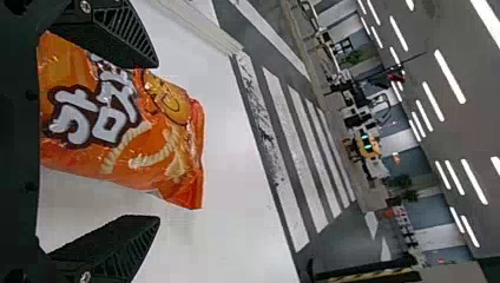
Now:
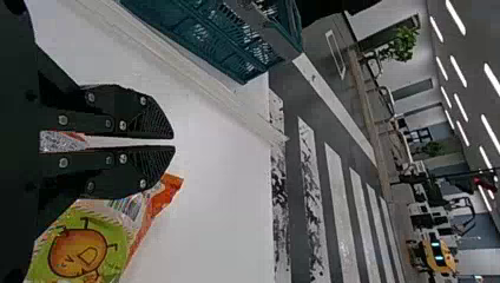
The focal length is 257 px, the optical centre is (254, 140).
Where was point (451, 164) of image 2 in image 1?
[370, 68]
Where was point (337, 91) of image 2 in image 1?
[264, 12]
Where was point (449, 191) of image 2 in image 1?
[371, 92]
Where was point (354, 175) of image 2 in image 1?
[293, 92]
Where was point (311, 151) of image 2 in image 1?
[252, 76]
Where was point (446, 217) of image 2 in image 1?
[370, 114]
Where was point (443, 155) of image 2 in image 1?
[363, 60]
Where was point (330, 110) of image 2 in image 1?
[260, 33]
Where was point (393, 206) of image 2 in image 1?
[329, 114]
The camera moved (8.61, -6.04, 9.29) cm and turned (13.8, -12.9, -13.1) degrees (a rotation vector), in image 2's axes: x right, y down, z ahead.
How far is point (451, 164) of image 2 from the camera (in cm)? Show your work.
In image 1: (370, 68)
Lens distortion: small
With the camera's turn undone = (370, 68) rotated by (-13.8, 12.9, 13.1) degrees = (452, 164)
Disparity in x = 452 − 451 = 1 px, too small to triangulate
Estimated depth ≈ 1105.7 cm
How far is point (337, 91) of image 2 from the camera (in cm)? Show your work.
In image 1: (264, 12)
Lens distortion: small
With the camera's turn undone = (264, 12) rotated by (-13.8, 12.9, 13.1) degrees = (341, 90)
Disparity in x = 341 − 337 = 4 px, too small to triangulate
Estimated depth ≈ 494.9 cm
